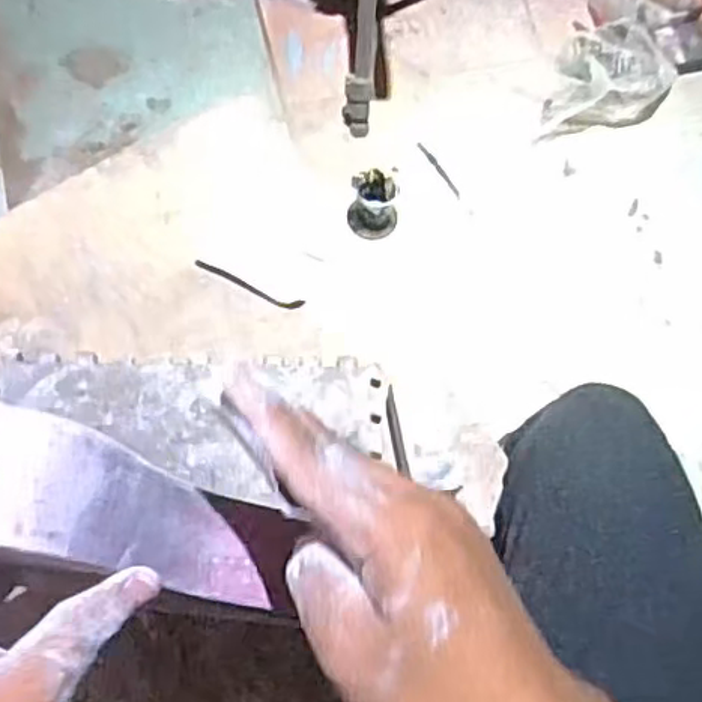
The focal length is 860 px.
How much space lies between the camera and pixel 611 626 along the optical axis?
526 millimetres

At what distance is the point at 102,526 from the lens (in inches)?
11.21

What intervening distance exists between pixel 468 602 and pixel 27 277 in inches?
21.80

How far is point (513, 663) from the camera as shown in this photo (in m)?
0.268

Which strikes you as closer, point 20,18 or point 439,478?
point 439,478

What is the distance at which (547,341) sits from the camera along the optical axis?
1.177 meters

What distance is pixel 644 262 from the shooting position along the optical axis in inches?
46.96

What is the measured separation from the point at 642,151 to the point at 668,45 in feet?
0.501

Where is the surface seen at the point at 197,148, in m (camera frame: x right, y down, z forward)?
(-0.134, -0.175, 0.758)

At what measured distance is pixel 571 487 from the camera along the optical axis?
57.5 centimetres

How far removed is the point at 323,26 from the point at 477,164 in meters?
0.323

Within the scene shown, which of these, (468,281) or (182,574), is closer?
(182,574)

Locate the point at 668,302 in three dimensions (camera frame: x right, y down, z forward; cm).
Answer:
(42.8, -6.2, 117.8)

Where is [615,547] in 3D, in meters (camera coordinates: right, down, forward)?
(0.169, 0.127, 0.546)

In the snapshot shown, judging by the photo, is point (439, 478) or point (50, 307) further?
point (50, 307)

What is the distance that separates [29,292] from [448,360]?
625mm

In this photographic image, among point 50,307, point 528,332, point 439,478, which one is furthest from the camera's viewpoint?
point 528,332

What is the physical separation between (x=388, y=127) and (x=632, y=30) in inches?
13.82

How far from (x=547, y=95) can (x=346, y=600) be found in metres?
1.104

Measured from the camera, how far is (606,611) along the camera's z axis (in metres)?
0.531

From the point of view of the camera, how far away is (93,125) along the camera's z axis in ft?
4.017

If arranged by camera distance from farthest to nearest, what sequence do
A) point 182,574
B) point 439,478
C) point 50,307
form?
point 50,307
point 439,478
point 182,574

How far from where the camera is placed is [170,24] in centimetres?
128.5
